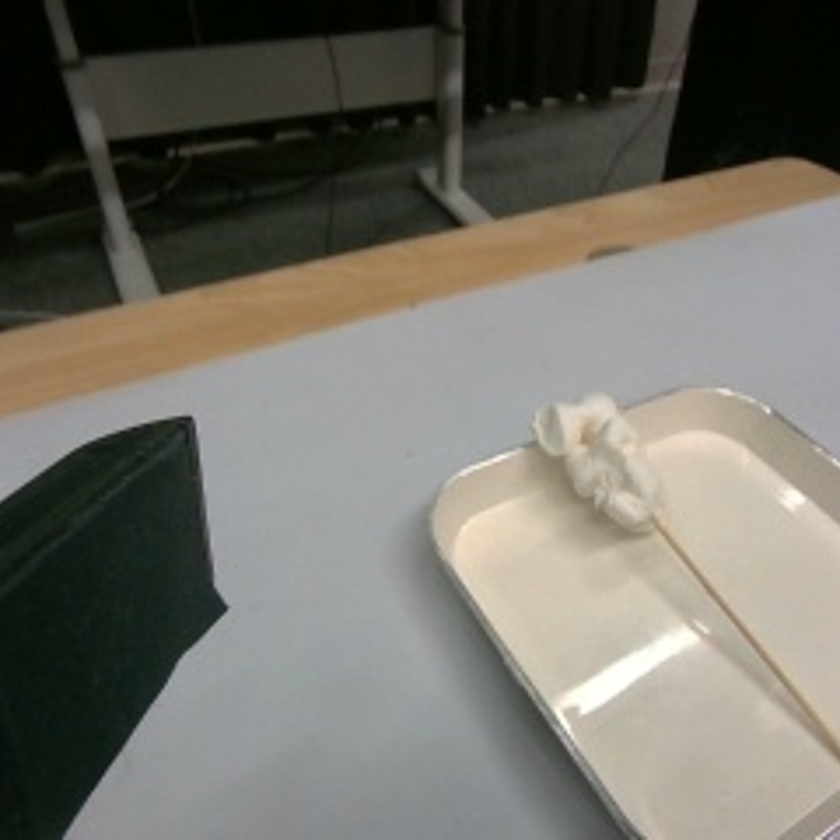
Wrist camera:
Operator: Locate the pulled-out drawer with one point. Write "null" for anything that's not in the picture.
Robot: null
Operator: Where in the image do you see a crumpled white wad, and how far from the camera (in millimeters)? Write "null" for anything that's not in the picture.
Robot: [596, 460], 260 millimeters
Operator: Point to the skewer, then give the depth in millimeters. Write "null" for anything that's not in the picture.
Robot: [743, 628], 238 millimeters
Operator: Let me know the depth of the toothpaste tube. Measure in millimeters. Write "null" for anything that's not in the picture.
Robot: null
